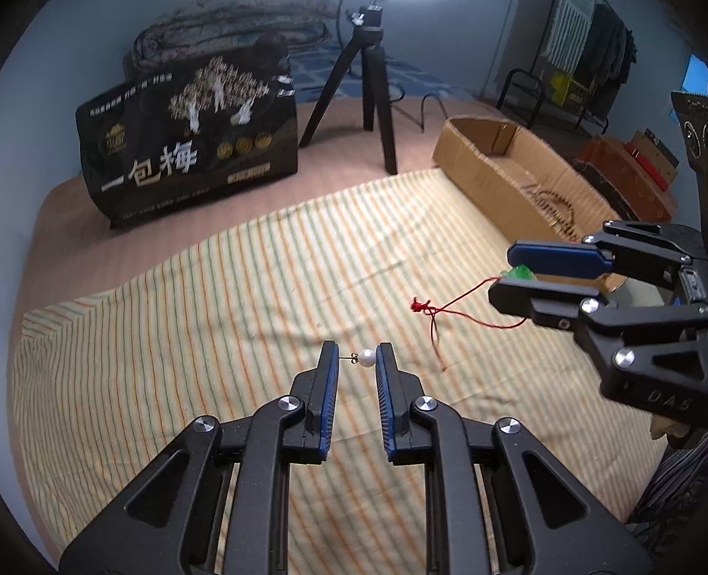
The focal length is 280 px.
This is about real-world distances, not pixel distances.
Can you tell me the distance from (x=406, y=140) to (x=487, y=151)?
4.78 inches

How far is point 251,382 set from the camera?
6.51 inches

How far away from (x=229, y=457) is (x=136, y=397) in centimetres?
14.7

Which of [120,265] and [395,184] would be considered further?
[395,184]

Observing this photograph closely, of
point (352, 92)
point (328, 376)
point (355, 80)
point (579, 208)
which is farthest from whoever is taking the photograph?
point (355, 80)

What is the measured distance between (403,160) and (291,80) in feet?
0.57

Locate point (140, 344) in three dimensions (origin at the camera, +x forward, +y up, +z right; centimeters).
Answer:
(16.3, -4.5, -16.4)

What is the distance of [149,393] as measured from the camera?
0.15m

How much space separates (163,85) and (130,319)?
215mm

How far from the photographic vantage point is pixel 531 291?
98 millimetres

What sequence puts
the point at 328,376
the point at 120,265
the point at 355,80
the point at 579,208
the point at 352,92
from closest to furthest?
1. the point at 328,376
2. the point at 120,265
3. the point at 579,208
4. the point at 352,92
5. the point at 355,80

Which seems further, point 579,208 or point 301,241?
point 579,208

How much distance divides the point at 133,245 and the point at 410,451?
295 millimetres

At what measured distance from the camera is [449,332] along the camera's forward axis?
19.6 centimetres

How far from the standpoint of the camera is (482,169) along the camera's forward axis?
236mm

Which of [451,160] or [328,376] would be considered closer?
[328,376]

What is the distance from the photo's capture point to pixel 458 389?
174 millimetres

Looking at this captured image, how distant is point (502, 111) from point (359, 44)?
1898mm

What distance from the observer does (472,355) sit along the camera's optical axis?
0.19 meters

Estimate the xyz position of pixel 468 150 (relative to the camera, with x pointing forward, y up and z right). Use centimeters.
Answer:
(24.0, 13.9, 11.7)

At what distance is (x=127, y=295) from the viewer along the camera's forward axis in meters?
0.18

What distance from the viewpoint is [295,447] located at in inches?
2.55

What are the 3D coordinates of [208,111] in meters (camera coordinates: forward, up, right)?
(0.196, 0.166, -0.138)
